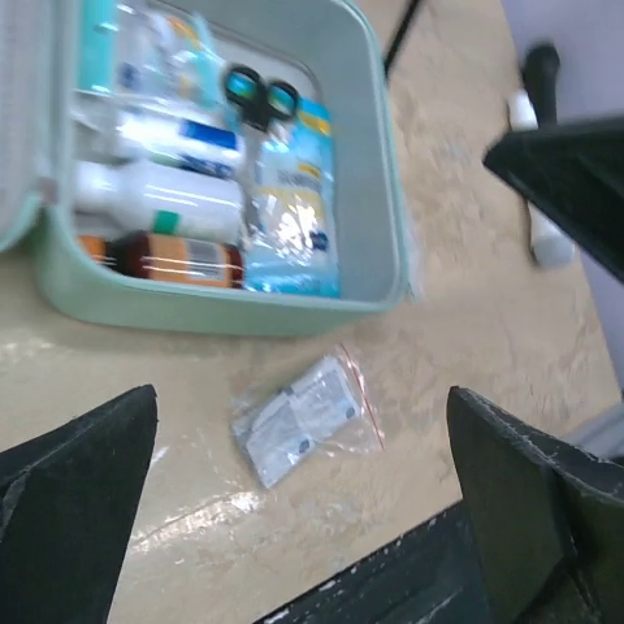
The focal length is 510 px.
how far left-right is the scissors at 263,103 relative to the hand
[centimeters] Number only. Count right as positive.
-4
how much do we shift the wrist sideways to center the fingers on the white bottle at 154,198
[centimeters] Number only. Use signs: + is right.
-9
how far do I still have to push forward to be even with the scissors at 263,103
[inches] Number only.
12
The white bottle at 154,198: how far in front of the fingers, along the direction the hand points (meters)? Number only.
0.17
